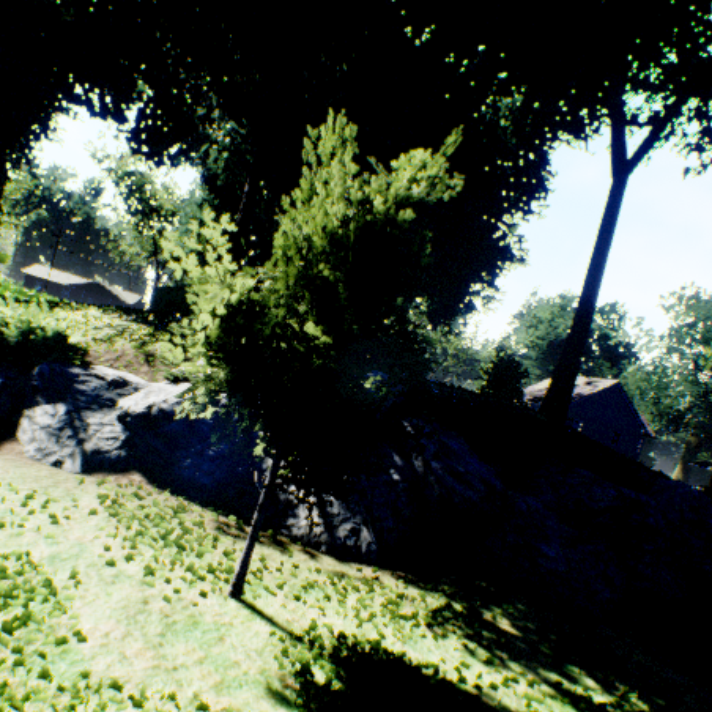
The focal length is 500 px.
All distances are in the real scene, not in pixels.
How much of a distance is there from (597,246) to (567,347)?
10.8 ft

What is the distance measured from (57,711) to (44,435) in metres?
5.71

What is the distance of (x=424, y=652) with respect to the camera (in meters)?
5.47

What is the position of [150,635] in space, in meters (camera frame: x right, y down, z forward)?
(-1.83, 2.49, 4.10)

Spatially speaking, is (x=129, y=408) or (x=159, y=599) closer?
(x=159, y=599)

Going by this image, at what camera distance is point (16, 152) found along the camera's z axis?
3668 centimetres

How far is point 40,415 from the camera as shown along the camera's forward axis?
7.85m

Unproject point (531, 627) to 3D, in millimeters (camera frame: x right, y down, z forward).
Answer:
(2498, 3937, 7250)

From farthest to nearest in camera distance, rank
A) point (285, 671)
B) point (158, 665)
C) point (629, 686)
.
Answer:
point (629, 686)
point (285, 671)
point (158, 665)

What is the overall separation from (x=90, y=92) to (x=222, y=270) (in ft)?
75.8

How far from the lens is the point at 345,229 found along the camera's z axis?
5.28 metres

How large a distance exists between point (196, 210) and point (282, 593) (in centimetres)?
3664

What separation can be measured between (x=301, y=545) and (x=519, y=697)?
347 cm

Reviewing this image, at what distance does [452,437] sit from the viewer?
10.7 m

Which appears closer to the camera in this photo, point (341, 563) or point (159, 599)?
point (159, 599)

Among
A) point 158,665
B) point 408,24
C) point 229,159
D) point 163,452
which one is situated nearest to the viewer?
point 158,665

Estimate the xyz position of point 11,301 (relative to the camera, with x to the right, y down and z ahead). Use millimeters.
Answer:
(-6812, -1066, 9392)

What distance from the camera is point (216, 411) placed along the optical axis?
8.34 m

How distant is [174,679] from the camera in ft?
12.0

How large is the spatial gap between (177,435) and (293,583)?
353 centimetres

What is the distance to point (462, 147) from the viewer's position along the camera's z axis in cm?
3044

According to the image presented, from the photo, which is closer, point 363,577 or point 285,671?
point 285,671

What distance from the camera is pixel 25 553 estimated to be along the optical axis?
4.66m
